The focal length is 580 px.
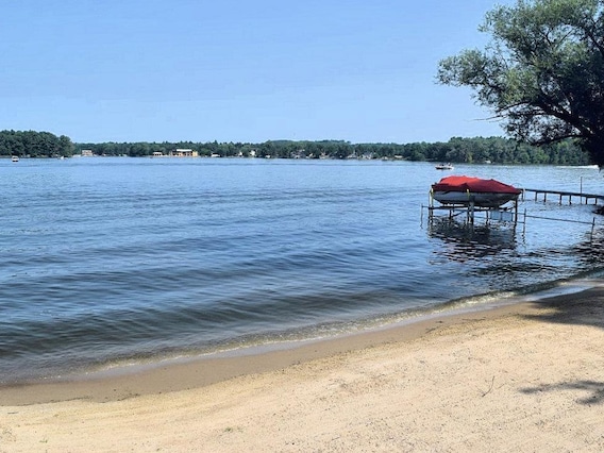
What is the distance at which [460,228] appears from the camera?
35.4 m

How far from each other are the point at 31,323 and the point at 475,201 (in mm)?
30544

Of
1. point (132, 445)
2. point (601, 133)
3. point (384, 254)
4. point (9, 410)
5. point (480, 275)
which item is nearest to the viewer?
point (132, 445)

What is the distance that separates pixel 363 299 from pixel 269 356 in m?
5.69

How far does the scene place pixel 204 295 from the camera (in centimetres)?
1616

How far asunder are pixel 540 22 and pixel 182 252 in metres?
27.3

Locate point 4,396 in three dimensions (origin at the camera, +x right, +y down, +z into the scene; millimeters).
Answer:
(-4499, 2568, 8716)

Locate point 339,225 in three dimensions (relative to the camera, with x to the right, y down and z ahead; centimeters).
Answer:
(228, -3, 3525)

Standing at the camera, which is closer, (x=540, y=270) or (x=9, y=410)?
(x=9, y=410)

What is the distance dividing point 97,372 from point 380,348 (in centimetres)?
506

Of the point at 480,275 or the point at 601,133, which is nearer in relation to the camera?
the point at 480,275

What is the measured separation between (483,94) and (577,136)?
7.08 metres

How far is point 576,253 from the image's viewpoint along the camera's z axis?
24.8 metres

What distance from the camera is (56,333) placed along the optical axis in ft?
40.3

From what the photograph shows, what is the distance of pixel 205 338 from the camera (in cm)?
1206

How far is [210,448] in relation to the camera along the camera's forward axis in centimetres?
629

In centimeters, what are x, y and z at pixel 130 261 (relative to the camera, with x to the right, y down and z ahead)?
(-651, 131, 2194)

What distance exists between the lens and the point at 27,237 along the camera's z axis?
91.3 ft

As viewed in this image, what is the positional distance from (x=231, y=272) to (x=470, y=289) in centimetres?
778

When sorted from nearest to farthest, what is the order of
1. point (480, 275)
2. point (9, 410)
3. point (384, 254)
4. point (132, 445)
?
point (132, 445), point (9, 410), point (480, 275), point (384, 254)

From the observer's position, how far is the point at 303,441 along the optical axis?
636cm

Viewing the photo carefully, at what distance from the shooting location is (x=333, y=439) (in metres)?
6.40

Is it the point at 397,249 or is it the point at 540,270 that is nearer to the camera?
the point at 540,270
